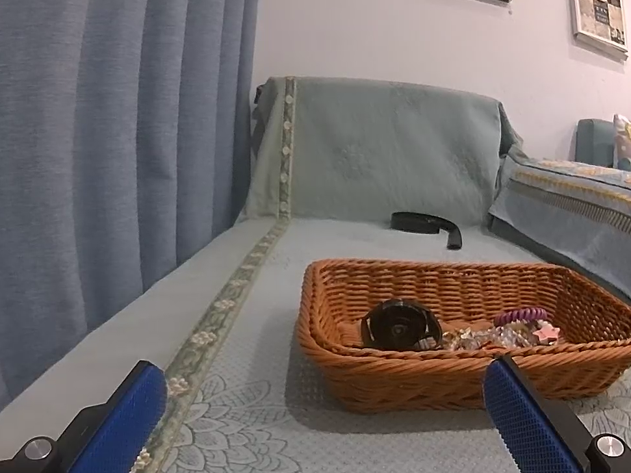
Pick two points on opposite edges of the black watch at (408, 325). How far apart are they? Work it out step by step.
Physical size ≈ 6.2 cm
Edges: (361, 323), (441, 328)
Apparent size = √((441 − 361)² + (328 − 323)²) = 80 px
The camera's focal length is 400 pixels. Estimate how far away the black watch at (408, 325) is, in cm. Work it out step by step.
Distance from the camera = focal length × physical size / apparent size = 400 × 6.2 / 80 = 31.0 cm
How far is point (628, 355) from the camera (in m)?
0.22
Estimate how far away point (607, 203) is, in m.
0.64
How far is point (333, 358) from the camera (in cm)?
22.2
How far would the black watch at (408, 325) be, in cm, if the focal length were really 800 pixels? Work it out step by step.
Distance from the camera = focal length × physical size / apparent size = 800 × 6.2 / 80 = 62.0 cm
